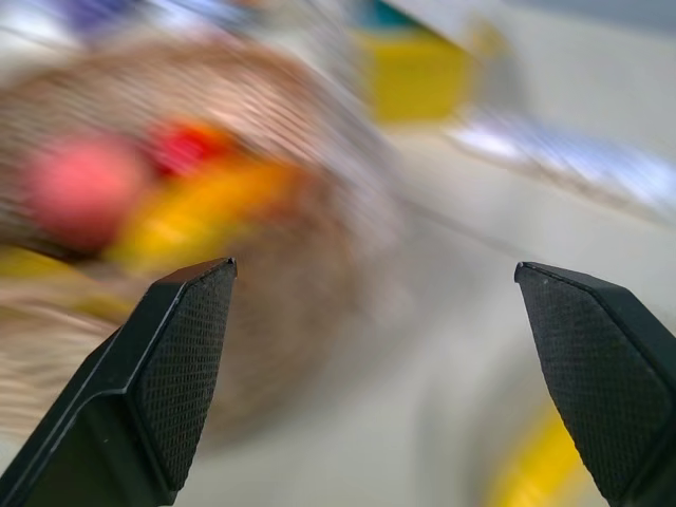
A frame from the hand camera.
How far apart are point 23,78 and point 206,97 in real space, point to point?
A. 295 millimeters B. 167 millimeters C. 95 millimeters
C
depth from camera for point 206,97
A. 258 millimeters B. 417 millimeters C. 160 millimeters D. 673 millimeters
A
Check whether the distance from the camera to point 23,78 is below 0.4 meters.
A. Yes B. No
A
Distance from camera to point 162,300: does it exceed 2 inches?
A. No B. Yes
B
